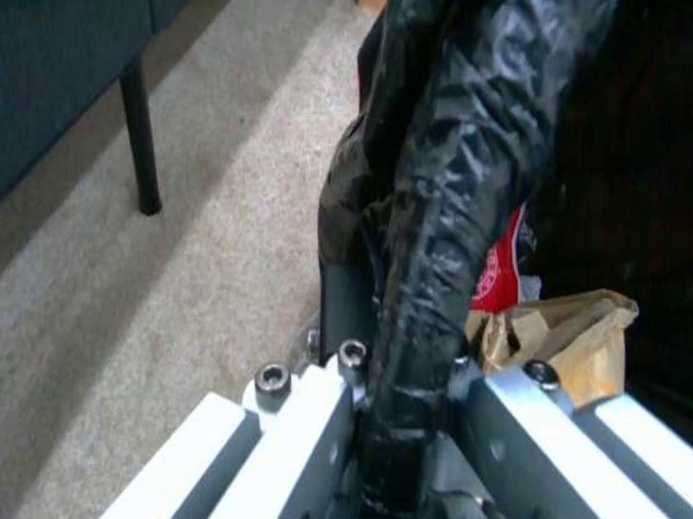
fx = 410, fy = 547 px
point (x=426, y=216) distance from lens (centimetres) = 7.9
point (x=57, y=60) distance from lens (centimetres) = 27.3
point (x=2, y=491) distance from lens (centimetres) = 34.6
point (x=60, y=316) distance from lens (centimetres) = 42.7
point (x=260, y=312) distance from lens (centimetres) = 48.8
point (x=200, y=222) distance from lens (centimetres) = 52.7
